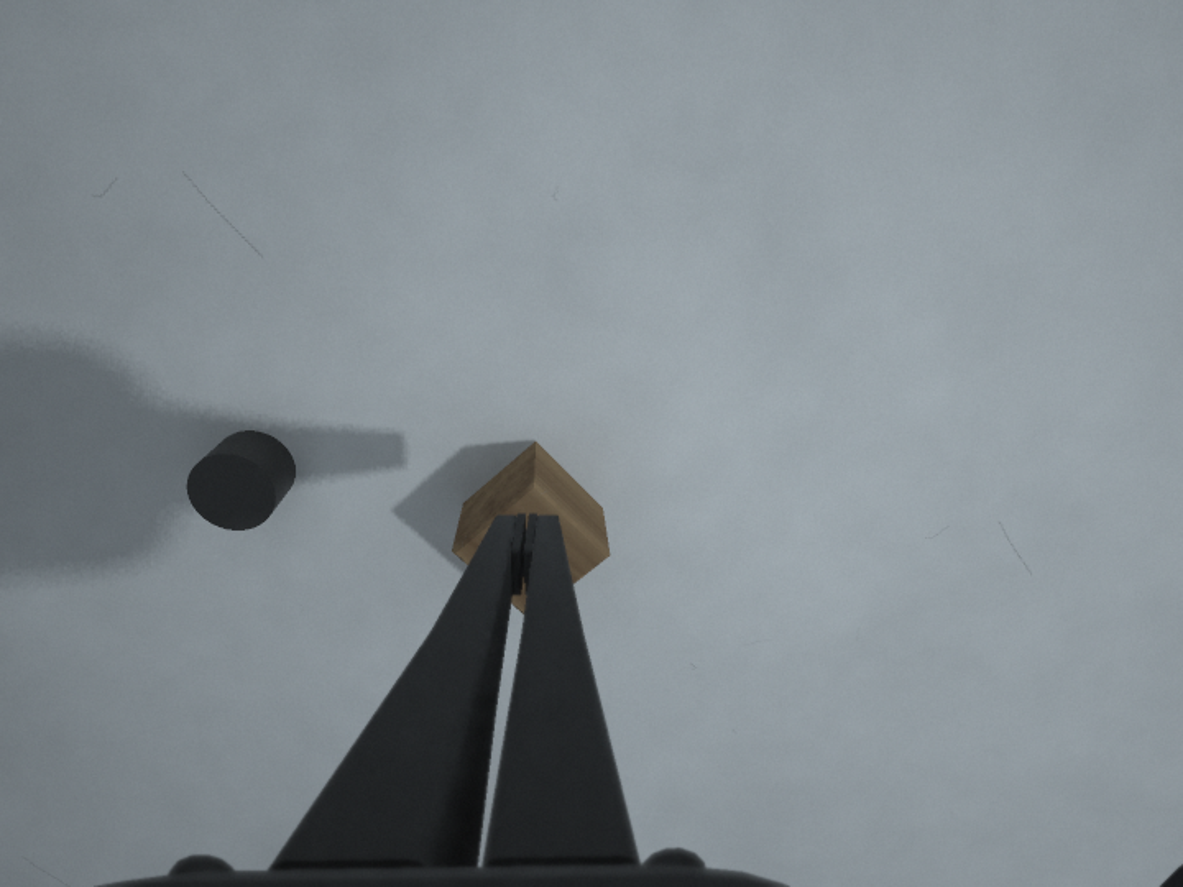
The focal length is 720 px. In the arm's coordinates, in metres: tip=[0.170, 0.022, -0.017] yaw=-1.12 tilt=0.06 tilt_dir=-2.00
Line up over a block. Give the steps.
Block: pixel (543, 495)
Going straight down, the gripper lands at: (532, 437)
Error right in the picture ~ 0.003 m
Error up in the picture ~ -0.004 m
Picture right, in the arm's axes = (cos(yaw), sin(yaw)) = (cos(-1.12), sin(-1.12)) = (0.436, -0.900)
Picture up, in the arm's axes = (-sin(yaw), cos(yaw)) = (0.900, 0.436)
Move = error right * picture right + error up * picture up = 0.003 * (0.436, -0.900) + (-0.004) * (0.900, 0.436) = (-0.002, -0.004) m
Target = tip + move = (0.170, 0.022) + (-0.002, -0.004) = (0.168, 0.018) m
Distance to move = sqrt((-0.002)**2 + (-0.004)**2) = 0.004 m
Already lined up (within 0.02 m)? 0.004 < 0.02, so yes
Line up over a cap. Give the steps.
Cap: pixel (242, 480)
Going straight down, the gripper lands at: (532, 437)
Error right in the picture ~ -0.072 m
Error up in the picture ~ -0.004 m
Picture right, in the arm's axes = (cos(yaw), sin(yaw)) = (cos(-1.12), sin(-1.12)) = (0.436, -0.900)
Picture up, in the arm's axes = (-sin(yaw), cos(yaw)) = (0.900, 0.436)
Move = error right * picture right + error up * picture up = -0.072 * (0.436, -0.900) + (-0.004) * (0.900, 0.436) = (-0.035, 0.063) m
Target = tip + move = (0.170, 0.022) + (-0.035, 0.063) = (0.135, 0.085) m
Distance to move = sqrt((-0.035)**2 + 0.063**2) = 0.072 m
Already lined up (within 0.02 m)? 0.072 >= 0.02, so no
